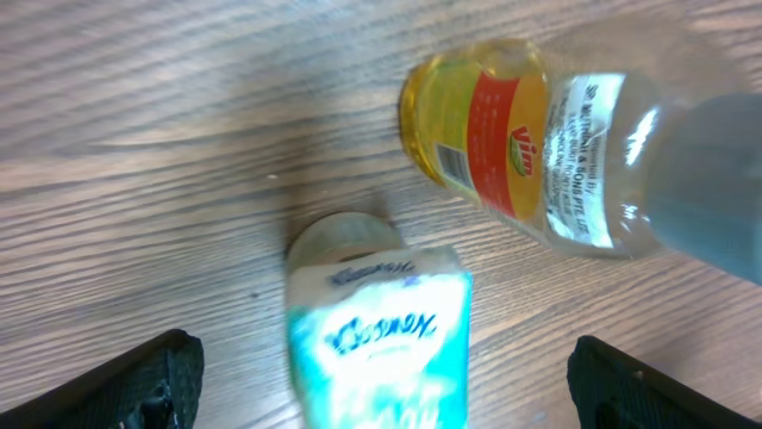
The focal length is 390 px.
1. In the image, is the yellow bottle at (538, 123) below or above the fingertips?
Above
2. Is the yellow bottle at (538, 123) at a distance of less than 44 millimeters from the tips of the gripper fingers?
No
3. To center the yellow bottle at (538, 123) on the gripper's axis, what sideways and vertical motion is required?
38 millimeters right and 52 millimeters up
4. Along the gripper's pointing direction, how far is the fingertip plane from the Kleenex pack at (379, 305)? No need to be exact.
1 centimeter
